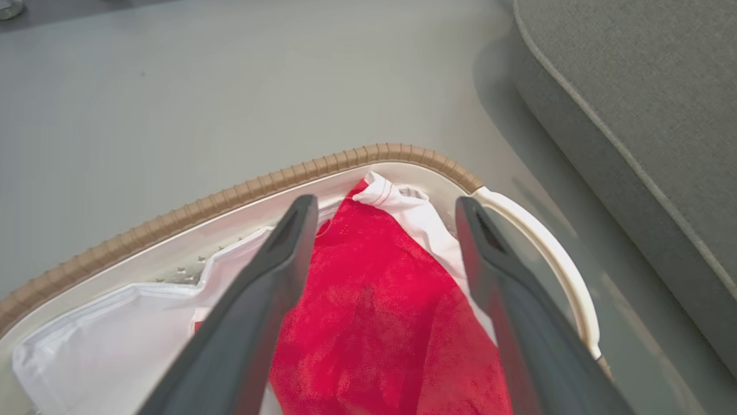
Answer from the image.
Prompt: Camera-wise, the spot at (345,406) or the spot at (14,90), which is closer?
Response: the spot at (345,406)

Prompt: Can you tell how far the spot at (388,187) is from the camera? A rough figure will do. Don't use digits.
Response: twenty-two centimetres

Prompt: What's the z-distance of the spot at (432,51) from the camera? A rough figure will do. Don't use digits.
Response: forty-six centimetres

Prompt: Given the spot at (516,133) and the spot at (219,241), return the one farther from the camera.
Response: the spot at (516,133)

